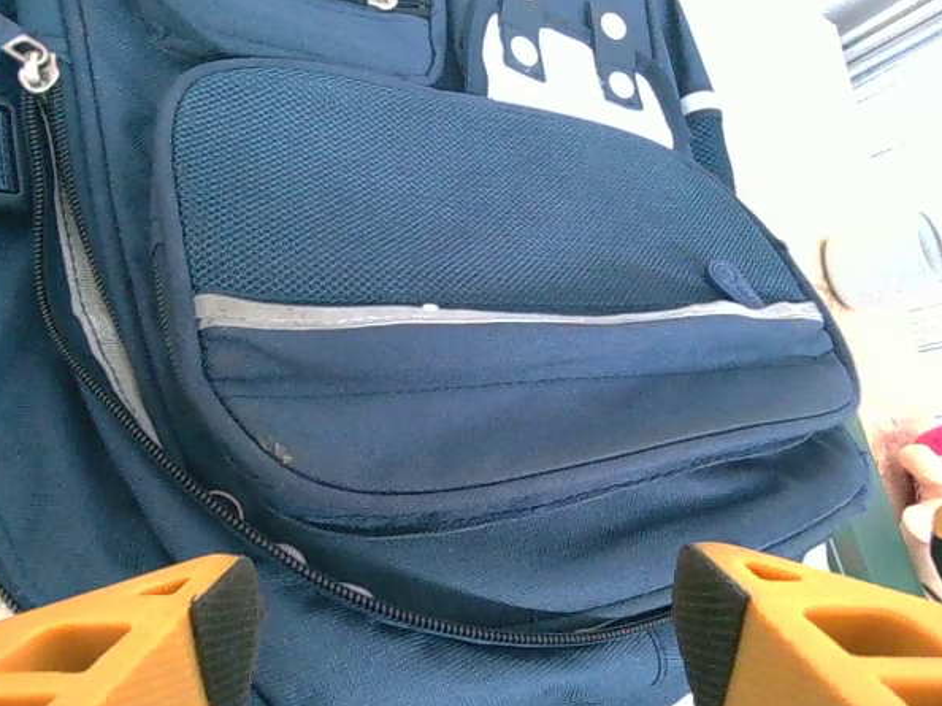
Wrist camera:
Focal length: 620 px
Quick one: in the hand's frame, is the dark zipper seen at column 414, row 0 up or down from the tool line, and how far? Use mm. The up/down offset of the dark zipper seen at column 414, row 0 from the tool axis, in the gripper frame, is 90mm up.
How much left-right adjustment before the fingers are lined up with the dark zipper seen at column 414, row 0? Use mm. With respect to the gripper tips, the lateral displacement of the dark zipper seen at column 414, row 0 is 19mm to the left.
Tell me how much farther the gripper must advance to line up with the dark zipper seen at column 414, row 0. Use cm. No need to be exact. For the fingertips to be even with the dark zipper seen at column 414, row 0, the arm must advance 22cm.
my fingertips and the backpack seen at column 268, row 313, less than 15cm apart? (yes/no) yes
